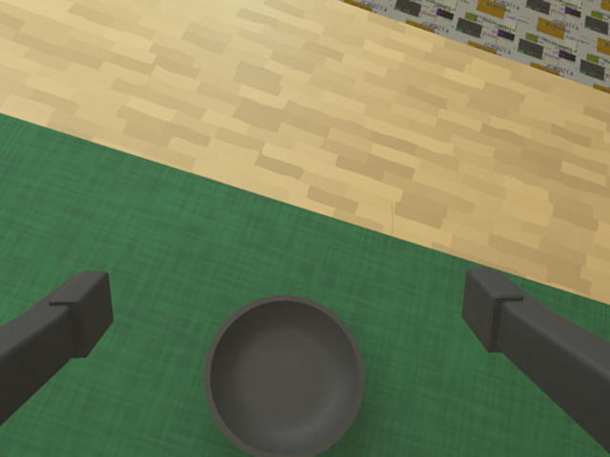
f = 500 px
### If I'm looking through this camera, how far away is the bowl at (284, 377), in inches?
9.7 inches

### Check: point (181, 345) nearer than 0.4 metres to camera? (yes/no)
yes

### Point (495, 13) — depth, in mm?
1434 millimetres

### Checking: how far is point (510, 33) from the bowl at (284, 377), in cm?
144.7 centimetres

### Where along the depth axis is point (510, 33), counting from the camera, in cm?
141.0 centimetres

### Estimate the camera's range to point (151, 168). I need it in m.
0.288 metres

